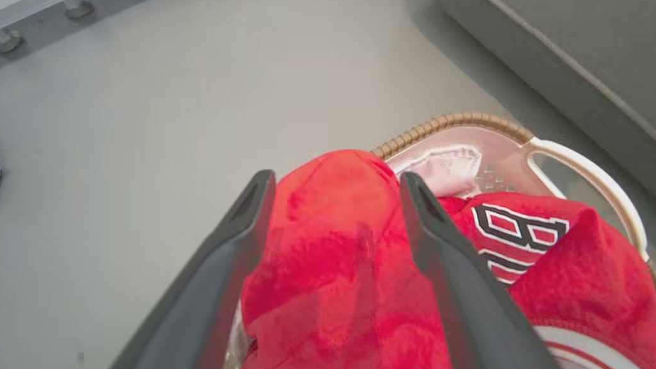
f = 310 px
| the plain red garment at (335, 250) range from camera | 16.8 centimetres |
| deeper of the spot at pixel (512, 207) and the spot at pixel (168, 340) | The spot at pixel (512, 207) |
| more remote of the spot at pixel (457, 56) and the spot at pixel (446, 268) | The spot at pixel (457, 56) |
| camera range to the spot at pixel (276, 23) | 44.1 centimetres |
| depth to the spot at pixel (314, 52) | 43.0 centimetres |
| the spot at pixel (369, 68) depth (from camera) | 42.9 centimetres |
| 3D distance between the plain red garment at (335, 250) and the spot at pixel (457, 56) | 41.1 centimetres |
